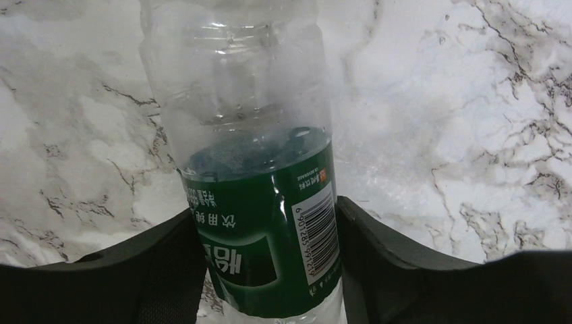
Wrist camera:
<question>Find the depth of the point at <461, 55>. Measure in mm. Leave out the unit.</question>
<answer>152</answer>
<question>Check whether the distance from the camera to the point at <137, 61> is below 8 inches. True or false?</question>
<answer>true</answer>
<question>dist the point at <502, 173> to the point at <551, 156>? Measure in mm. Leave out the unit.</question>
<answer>31</answer>
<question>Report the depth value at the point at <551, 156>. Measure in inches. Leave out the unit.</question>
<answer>6.8</answer>
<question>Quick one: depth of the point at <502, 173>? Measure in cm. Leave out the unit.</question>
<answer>17.2</answer>
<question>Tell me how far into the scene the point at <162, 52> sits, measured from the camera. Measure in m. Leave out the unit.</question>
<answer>0.136</answer>
